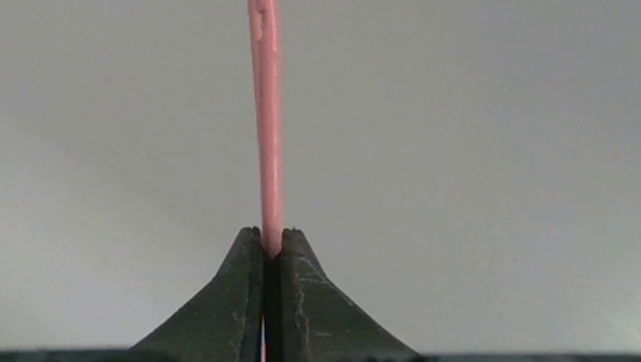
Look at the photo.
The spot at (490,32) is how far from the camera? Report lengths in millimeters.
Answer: 368
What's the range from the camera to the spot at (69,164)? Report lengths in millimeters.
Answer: 360
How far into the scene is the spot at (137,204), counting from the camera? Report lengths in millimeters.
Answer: 367
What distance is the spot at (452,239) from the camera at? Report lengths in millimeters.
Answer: 384
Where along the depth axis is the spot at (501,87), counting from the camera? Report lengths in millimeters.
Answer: 373
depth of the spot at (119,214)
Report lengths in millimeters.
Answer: 367
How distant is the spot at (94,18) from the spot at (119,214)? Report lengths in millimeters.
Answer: 120
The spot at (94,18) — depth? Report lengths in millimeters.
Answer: 350
